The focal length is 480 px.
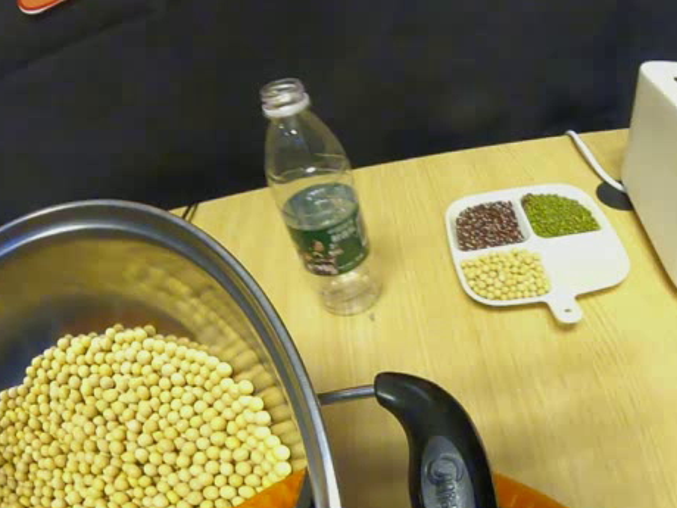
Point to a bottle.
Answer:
[320,200]

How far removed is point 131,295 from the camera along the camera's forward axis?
20.5cm

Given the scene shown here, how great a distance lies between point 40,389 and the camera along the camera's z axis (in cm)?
20.3

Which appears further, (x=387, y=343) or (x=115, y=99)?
(x=115, y=99)

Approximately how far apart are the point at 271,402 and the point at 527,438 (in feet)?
0.54

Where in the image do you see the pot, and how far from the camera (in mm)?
[28, 296], 204 mm

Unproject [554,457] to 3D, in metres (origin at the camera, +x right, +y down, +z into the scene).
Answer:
(0.124, 0.130, 0.236)

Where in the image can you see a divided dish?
(532,245)

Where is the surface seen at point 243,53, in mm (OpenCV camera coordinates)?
(-110, -262, 506)

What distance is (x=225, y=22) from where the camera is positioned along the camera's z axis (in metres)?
0.47

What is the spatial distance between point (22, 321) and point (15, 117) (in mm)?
460

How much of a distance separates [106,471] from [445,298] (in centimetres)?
26.3

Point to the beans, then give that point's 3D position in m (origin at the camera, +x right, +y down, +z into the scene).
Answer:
[117,443], at (-0.098, 0.089, 0.179)

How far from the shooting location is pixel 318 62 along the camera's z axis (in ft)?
1.70

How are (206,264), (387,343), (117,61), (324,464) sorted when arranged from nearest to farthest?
(324,464)
(206,264)
(387,343)
(117,61)

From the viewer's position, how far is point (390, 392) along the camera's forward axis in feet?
0.43

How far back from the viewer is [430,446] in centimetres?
11.3

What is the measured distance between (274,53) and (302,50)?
0.03m

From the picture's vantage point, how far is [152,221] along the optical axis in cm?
17.2

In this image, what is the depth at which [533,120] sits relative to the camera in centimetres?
56.3

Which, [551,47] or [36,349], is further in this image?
[551,47]
